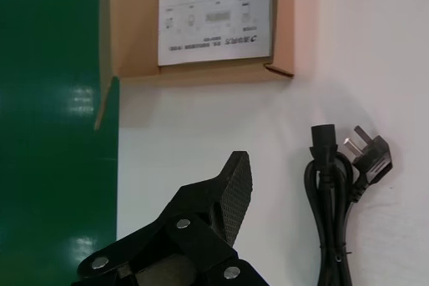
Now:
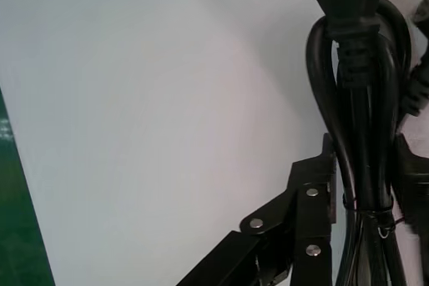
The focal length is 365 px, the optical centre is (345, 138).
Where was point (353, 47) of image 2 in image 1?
[324, 173]
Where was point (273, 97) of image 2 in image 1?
[283, 193]
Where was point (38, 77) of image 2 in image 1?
[150, 180]
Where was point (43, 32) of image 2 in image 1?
[161, 156]
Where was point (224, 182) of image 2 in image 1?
[252, 239]
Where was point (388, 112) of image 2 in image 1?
[334, 199]
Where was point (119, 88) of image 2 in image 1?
hidden
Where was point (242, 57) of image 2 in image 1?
[269, 173]
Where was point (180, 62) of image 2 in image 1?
hidden
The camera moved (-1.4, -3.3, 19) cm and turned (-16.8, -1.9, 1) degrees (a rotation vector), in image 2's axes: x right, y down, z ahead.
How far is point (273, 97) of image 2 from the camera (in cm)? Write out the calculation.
Same point in image 1: (283, 193)
Lens distortion: small
Without the rotation = (283, 193) rotated by (16.8, 1.9, -1) degrees = (296, 86)
Parallax in x = 296 - 273 = 23 px
Pixels from centre = 296 - 345 = -49 px
Depth = (focal length · move right - pixels from centre · move ahead) / parallax = (365 · (-1.4) - (-49) · 19) / 23 = (-511 - (-931)) / 23 = 420 / 23 = 18.3 cm
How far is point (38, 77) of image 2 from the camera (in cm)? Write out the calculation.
Same point in image 1: (150, 180)
Lens distortion: small
Without the rotation = (150, 180) rotated by (16.8, 1.9, -1) degrees = (164, 76)
Parallax in x = 164 - 38 = 126 px
Pixels from centre = 164 - 345 = -181 px
Depth = (focal length · move right - pixels from centre · move ahead) / parallax = (365 · (-1.4) - (-181) · 19) / 126 = (-511 - (-3439)) / 126 = 2928 / 126 = 23.2 cm
